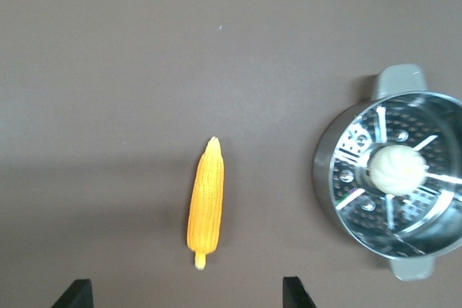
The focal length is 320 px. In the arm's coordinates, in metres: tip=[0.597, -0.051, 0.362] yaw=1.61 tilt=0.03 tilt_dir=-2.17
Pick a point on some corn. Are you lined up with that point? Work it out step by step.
Corn: at (206, 198)
Going straight down, the gripper lands at: (206, 182)
Offset right in the image: about 0.001 m
Offset up in the image: about -0.025 m
Image right, in the arm's axes = (cos(yaw), sin(yaw)) = (cos(1.61), sin(1.61)) = (-0.039, 0.999)
Image up, in the arm's axes = (-sin(yaw), cos(yaw)) = (-0.999, -0.039)
Move = offset right * image right + offset up * image up = 0.001 * (-0.039, 0.999) + (-0.025) * (-0.999, -0.039) = (0.025, 0.002) m
New position = tip + move = (0.597, -0.051) + (0.025, 0.002) = (0.622, -0.049) m
Distance to move = sqrt(0.025^2 + 0.002^2) = 0.025 m
Lined up (within 0.02 m)? 0.025 >= 0.02, so no
